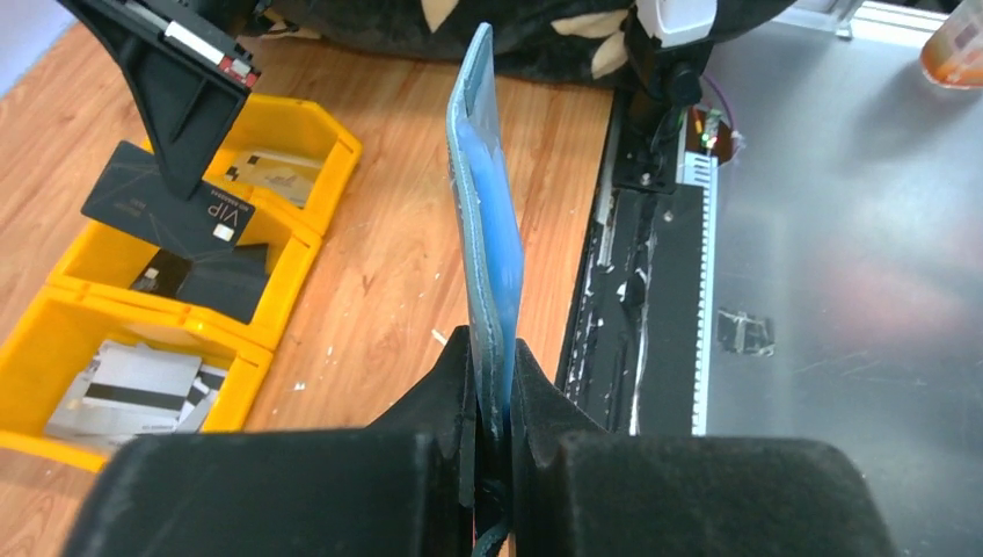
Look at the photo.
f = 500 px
> How far in front of the end effector tip, along its axis, is the thin dark card at pixel <193, 226>, in centimetres?
It's 15.8 cm.
> How far left or right of the fingertips is the thin dark card at pixel <193, 226>, in centimetres?
Close to 20.9 cm left.
